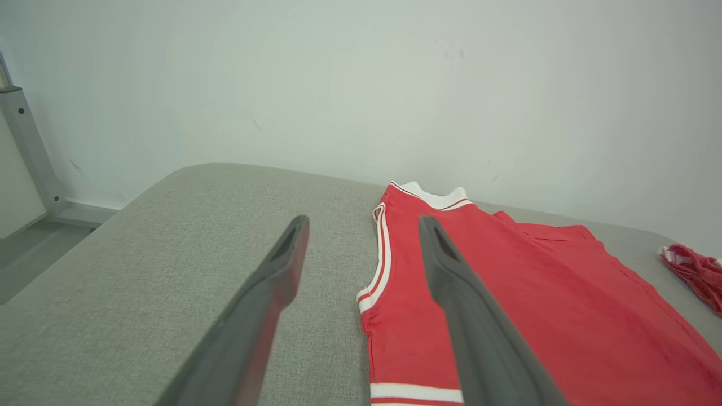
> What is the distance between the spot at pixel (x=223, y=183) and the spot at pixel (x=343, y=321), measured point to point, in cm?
28.1
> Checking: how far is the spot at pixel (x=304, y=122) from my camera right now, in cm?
59.6
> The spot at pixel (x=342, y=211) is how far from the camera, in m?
0.376
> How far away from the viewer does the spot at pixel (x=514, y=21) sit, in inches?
20.0
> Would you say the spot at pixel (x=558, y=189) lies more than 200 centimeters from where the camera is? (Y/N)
N.
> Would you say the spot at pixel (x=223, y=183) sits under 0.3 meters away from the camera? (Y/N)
N.
